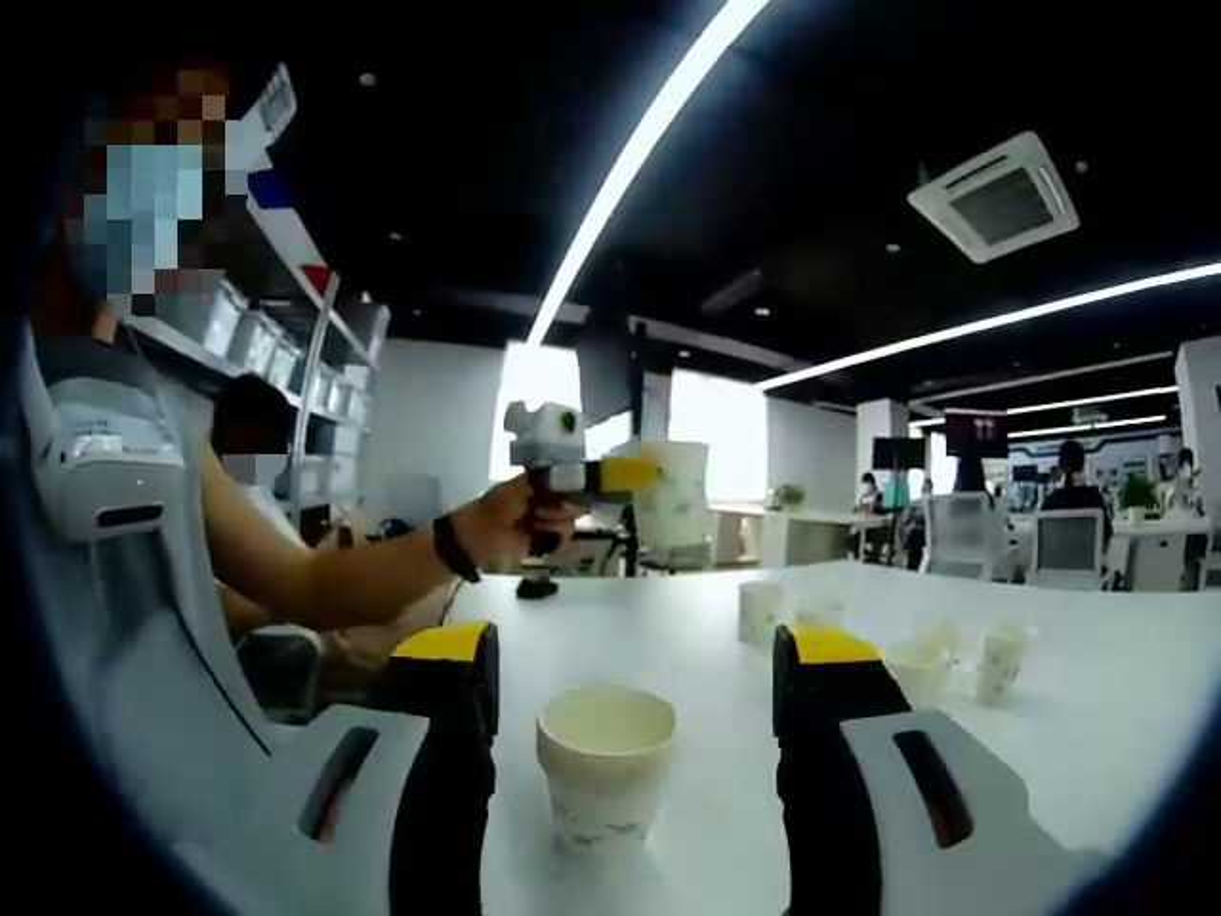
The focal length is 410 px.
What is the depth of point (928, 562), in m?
1.735
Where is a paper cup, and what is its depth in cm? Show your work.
Pixel: (672, 506)
Edge pixels: (668, 441), (674, 548)
Span in pixels = √((674 - 668)² + (548 - 441)²) = 107 px
Physical span ≈ 8.3 cm
Distance = focal length · physical span / span in pixels = 410 · 8.3 / 107 = 31.8 cm
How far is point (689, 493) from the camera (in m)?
0.307
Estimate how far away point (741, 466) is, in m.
6.035
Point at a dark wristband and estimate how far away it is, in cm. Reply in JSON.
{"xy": [447, 544], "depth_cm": 38.5}
